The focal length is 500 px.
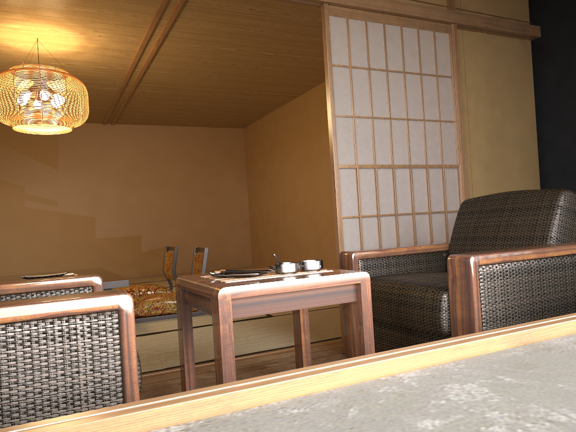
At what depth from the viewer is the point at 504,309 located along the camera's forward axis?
5.87 feet

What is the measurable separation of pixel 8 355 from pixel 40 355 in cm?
6

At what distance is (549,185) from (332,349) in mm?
2455

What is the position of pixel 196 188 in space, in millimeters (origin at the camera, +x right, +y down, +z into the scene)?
(-1581, -650, 8573)

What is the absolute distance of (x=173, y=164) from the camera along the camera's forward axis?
8414mm

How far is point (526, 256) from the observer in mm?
1848

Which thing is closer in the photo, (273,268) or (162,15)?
(273,268)

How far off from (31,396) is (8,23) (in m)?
4.05

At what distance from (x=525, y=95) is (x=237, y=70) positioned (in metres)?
3.20

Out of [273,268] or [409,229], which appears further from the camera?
[409,229]

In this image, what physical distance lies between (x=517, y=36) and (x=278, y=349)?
280 cm

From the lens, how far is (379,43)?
4294 mm

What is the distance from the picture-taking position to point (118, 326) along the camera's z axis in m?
1.22

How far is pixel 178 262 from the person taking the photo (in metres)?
8.40

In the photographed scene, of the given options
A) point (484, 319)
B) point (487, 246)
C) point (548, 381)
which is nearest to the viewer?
point (548, 381)

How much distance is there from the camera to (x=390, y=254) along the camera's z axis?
2499 millimetres

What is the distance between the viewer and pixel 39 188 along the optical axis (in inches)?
296

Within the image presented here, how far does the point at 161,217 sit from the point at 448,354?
7701 millimetres

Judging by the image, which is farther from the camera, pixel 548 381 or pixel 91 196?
pixel 91 196

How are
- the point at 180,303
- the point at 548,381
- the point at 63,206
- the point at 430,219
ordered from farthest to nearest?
the point at 63,206
the point at 430,219
the point at 180,303
the point at 548,381

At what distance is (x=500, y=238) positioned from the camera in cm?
234

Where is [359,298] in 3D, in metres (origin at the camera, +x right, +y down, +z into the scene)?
(0.24, 0.25, 1.69)

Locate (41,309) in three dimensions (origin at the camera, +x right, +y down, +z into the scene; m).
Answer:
(-0.57, 0.19, 1.14)
